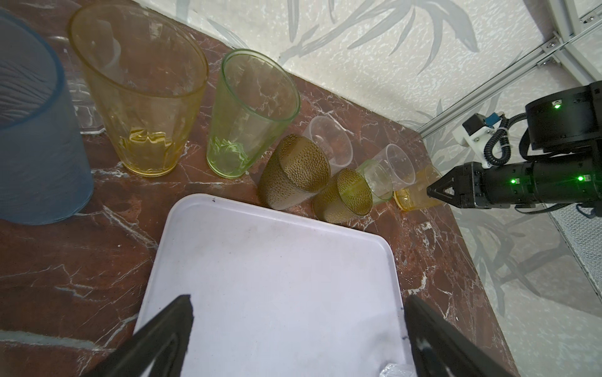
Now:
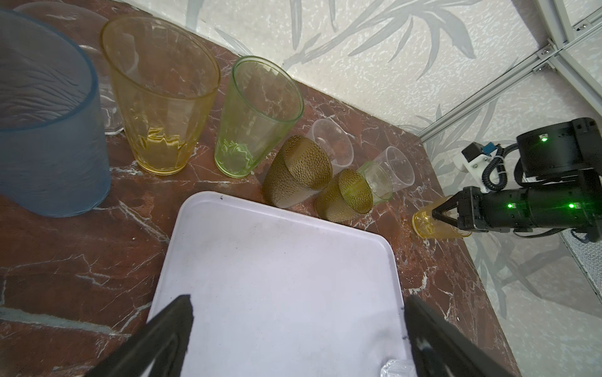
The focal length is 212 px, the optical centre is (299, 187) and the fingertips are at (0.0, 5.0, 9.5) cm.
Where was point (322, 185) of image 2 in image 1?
[320, 187]
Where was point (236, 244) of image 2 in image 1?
[229, 248]
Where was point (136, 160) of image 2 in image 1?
[121, 161]
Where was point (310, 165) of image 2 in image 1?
[307, 165]
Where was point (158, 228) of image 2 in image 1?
[146, 234]
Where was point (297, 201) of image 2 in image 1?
[293, 204]
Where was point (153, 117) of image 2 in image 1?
[135, 116]
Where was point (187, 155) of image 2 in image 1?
[176, 156]
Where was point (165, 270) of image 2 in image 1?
[152, 279]
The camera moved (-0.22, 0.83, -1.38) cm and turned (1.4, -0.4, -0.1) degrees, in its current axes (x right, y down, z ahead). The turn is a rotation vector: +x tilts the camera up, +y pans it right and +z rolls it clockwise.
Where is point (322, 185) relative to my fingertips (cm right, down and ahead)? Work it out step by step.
Match in image 1: (320, 187)
Lens distortion: small
Without the rotation = (320, 187) rotated by (-1.4, 0.4, 0.1) degrees = (321, 192)
Parallax in y = 192 - 185 = 7 px, too small to triangulate
Estimated depth ≈ 28.4 cm
Right of the camera = (x - centre x) * depth / focal length = (322 - 299) * 28.4 / 212 = 3.1 cm
Down from the camera = (y - centre y) * depth / focal length = (185 - 187) * 28.4 / 212 = -0.3 cm
From the fingertips = (right, down, depth) - fingertips = (3.1, -0.3, 28.4) - (0.0, 5.0, 9.5) = (3.1, -5.3, 18.9) cm
Between the fingers? no
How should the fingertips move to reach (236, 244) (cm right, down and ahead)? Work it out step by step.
Match in image 1: (229, 248)
Lens distortion: small
Without the rotation = (229, 248) rotated by (-1.4, 0.4, 0.1) degrees = (230, 253)
Parallax in y = 253 - 244 = 9 px, too small to triangulate
Estimated depth ≈ 27.5 cm
Right of the camera ≈ -8.2 cm
Down from the camera ≈ 6.9 cm
From the fingertips = (right, down, depth) - fingertips = (-8.2, 6.9, 27.5) - (0.0, 5.0, 9.5) = (-8.2, 1.9, 18.0) cm
Between the fingers? no
